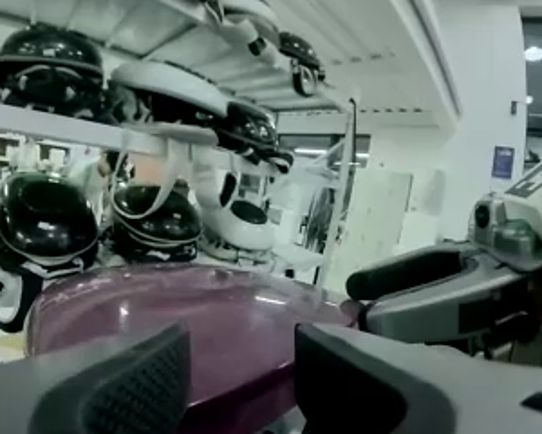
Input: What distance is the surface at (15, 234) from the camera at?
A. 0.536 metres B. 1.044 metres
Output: A. 0.536 metres
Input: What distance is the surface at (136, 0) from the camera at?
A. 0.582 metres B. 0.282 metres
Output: A. 0.582 metres
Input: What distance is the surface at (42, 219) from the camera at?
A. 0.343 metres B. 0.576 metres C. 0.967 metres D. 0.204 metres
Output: B. 0.576 metres
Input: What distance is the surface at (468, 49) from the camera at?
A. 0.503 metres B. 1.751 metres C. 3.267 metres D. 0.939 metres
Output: C. 3.267 metres
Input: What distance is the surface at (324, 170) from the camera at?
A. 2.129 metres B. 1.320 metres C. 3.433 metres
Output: B. 1.320 metres
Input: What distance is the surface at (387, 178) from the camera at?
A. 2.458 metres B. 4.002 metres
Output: B. 4.002 metres
